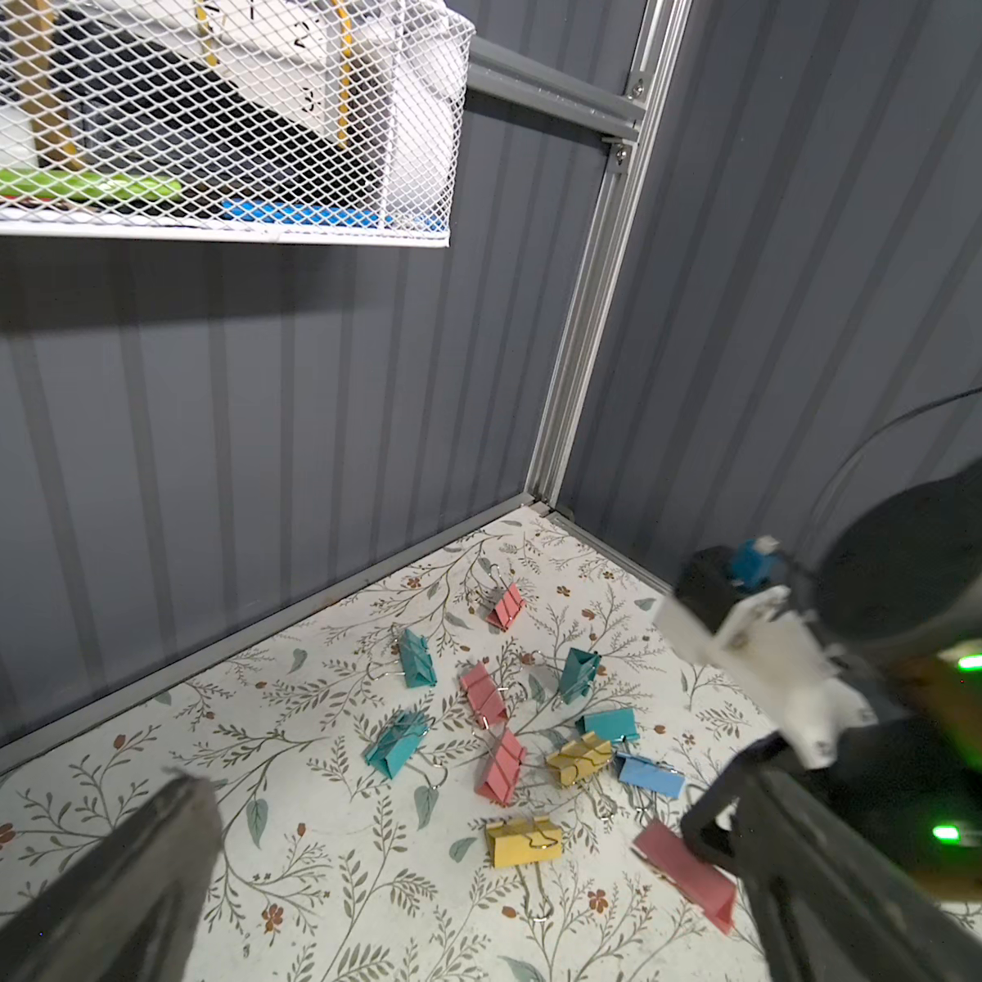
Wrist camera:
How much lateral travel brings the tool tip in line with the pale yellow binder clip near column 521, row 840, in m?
Right by 0.037 m
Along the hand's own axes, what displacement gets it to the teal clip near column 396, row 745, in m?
Left by 0.056 m, then down by 0.270 m, then forward by 0.235 m
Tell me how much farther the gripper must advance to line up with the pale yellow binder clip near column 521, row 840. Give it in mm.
About 178 mm
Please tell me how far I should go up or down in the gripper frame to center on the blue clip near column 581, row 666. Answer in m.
Down by 0.266 m
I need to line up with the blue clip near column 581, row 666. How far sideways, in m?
Right by 0.101 m
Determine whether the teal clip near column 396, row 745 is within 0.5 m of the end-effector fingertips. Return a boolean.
True
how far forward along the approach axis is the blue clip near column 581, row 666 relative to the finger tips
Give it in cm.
About 31.0 cm
